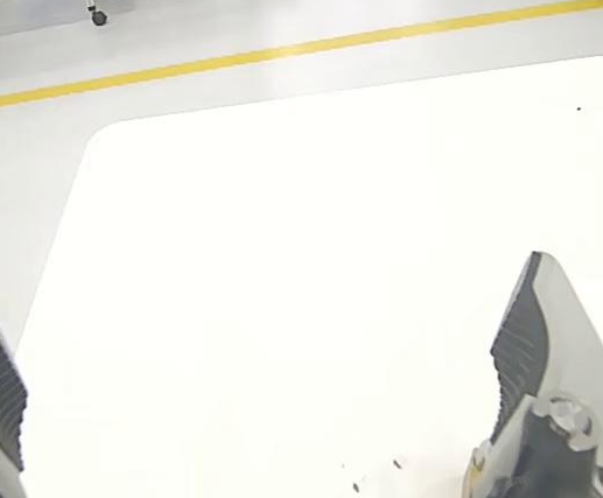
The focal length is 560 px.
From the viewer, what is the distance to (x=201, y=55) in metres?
2.35

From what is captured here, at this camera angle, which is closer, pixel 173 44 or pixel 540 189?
pixel 540 189

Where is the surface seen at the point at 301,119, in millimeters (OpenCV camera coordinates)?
(0, -116, 500)

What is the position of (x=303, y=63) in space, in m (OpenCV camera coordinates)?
(0.010, -0.722, 2.157)

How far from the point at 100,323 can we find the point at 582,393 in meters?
0.33

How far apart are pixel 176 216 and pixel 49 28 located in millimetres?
2904

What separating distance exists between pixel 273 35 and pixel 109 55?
77.2 cm

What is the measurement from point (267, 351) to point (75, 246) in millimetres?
190

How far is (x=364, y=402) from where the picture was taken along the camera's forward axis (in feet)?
1.02

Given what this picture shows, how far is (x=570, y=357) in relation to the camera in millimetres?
98

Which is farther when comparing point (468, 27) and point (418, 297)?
point (468, 27)

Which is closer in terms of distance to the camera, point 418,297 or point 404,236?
point 418,297

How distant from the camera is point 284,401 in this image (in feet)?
1.04

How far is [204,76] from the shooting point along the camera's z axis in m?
2.20

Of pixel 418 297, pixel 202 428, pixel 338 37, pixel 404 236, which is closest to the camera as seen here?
pixel 202 428

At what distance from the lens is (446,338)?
33.1 centimetres

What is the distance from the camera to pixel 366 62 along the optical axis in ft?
6.91

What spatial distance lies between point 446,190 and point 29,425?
320 mm

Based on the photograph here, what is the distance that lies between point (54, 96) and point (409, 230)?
2.26 m

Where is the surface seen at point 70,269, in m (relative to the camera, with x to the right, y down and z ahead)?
(-0.175, 0.016, 0.410)

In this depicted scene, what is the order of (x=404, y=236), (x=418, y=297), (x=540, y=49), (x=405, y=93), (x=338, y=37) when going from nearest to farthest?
(x=418, y=297) → (x=404, y=236) → (x=405, y=93) → (x=540, y=49) → (x=338, y=37)

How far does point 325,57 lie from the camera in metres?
2.17

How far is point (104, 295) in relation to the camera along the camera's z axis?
39.0 cm
